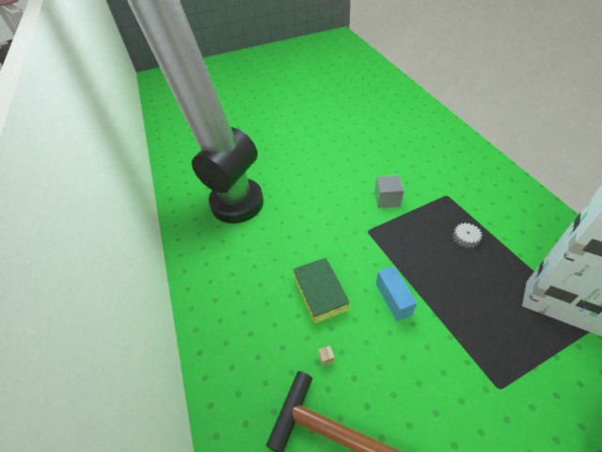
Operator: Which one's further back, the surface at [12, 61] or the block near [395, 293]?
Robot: the block near [395, 293]
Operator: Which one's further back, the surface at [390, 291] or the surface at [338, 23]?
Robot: the surface at [338, 23]
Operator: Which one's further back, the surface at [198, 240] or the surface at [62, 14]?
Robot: the surface at [198, 240]
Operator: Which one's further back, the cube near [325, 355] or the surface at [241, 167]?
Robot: the surface at [241, 167]
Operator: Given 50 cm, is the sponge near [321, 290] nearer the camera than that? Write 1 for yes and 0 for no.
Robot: 0
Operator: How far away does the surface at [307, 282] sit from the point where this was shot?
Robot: about 66.0 cm
